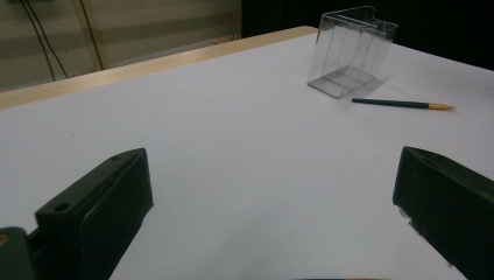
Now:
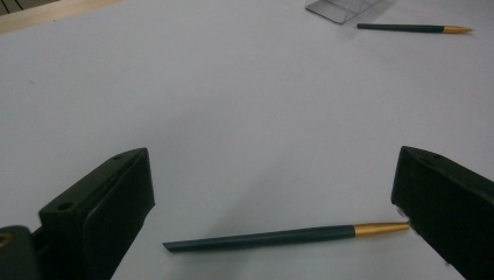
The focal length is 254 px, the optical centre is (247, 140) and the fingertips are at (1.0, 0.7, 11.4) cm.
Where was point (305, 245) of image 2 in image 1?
out of view
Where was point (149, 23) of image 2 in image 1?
[174, 90]
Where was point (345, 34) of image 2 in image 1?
[342, 106]
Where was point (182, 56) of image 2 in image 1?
[199, 117]
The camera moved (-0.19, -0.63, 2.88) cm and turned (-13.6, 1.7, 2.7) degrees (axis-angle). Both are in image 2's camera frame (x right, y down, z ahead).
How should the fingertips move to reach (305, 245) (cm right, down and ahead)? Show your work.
In image 1: out of view, so can't triangulate
Depth ≈ 15.0 cm
Right of the camera = (x - centre x) × depth / focal length = (305 - 247) × 15.0 / 254 = 3.4 cm
Down from the camera = (y - centre y) × depth / focal length = (245 - 140) × 15.0 / 254 = 6.2 cm
Offset = (right, down, depth) - fingertips = (3.4, 6.2, 15.0) - (1.0, 0.7, 11.4) = (2.4, 5.5, 3.6) cm
Would closing now pinch that exact spot? no
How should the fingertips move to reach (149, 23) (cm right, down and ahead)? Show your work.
In image 1: (174, 90)
Lens distortion: small
Corrected for the turn = (174, 90) rotated by (13.6, -1.7, -2.7) degrees = (156, 26)
Shift in x = 156 - 149 = 7 px, too small to triangulate
Depth ≈ 29.0 cm
Right of the camera = (x - centre x) × depth / focal length = (149 - 247) × 29.0 / 254 = -11.2 cm
Down from the camera = (y - centre y) × depth / focal length = (23 - 140) × 29.0 / 254 = -13.4 cm
Offset = (right, down, depth) - fingertips = (-11.2, -13.4, 29.0) - (1.0, 0.7, 11.4) = (-12.2, -14.1, 17.6) cm
Would closing now pinch that exact spot? no
